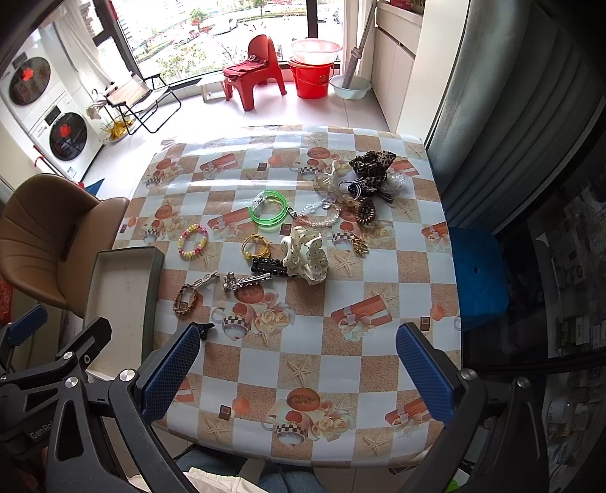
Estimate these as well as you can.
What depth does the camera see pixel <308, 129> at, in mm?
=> About 537 mm from the camera.
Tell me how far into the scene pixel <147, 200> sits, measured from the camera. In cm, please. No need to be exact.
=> It's roughly 50 cm from the lens.
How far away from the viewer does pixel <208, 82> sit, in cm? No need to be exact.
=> Roughly 147 cm from the viewpoint.
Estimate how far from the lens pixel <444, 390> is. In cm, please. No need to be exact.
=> I'd say 6 cm.
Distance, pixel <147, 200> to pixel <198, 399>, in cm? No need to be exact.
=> They're about 49 cm apart.
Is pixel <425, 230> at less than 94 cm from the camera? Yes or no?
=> Yes.
